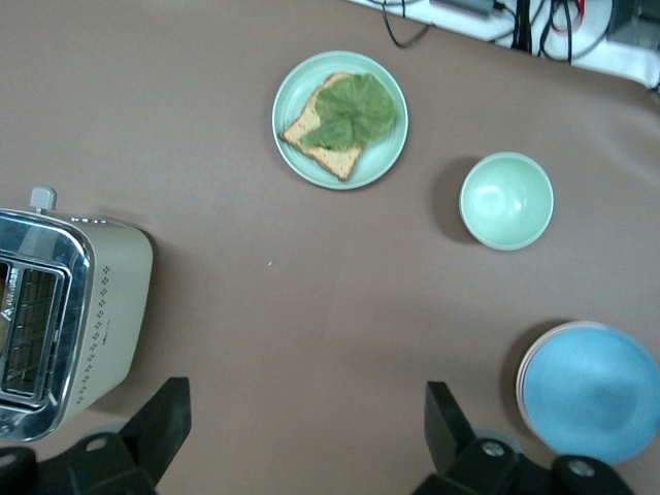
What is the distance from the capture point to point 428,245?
2.035 ft

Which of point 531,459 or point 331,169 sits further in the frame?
point 531,459

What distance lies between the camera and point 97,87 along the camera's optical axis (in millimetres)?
597

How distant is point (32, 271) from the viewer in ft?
1.449

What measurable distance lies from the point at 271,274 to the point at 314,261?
68mm

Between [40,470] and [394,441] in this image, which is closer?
[40,470]

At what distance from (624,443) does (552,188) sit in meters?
0.407

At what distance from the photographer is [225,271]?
0.611 m

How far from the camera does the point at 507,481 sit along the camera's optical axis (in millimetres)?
94

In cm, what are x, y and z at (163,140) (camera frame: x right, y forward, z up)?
(-25.7, 60.2, 16.8)

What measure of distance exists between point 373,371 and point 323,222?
245 mm

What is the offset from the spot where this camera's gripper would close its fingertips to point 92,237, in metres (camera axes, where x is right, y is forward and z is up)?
(-0.265, 0.290, 0.079)

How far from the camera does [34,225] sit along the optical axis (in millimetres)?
430

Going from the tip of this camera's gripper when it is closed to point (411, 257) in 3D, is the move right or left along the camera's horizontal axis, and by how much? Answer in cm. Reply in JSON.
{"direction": "right", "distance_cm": 13.2}

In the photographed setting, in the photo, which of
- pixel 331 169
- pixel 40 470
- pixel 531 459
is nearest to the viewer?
pixel 40 470

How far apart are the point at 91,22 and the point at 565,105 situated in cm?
73.7

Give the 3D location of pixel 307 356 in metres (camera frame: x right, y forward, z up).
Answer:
(-0.039, 0.618, -0.161)

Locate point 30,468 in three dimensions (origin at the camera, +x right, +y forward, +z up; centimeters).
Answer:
(-7.5, 9.9, -5.4)

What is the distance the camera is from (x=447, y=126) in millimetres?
616

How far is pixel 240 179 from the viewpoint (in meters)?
0.608

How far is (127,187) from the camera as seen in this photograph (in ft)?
1.976

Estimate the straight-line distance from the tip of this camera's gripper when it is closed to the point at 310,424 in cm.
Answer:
50.2

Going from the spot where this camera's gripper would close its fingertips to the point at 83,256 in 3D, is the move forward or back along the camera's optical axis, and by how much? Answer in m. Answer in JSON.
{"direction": "forward", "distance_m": 0.268}

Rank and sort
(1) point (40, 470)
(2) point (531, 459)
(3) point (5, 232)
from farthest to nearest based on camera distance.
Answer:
(2) point (531, 459) > (3) point (5, 232) > (1) point (40, 470)

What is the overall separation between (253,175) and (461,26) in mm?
396

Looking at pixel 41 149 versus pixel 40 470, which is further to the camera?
pixel 41 149

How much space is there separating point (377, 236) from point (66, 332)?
420mm
